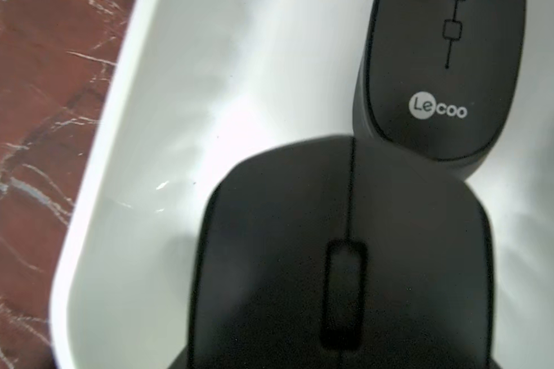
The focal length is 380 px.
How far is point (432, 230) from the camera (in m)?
0.067
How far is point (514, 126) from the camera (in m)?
0.167
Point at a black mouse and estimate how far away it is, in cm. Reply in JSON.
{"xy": [437, 77], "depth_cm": 14.0}
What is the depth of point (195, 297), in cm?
6.9
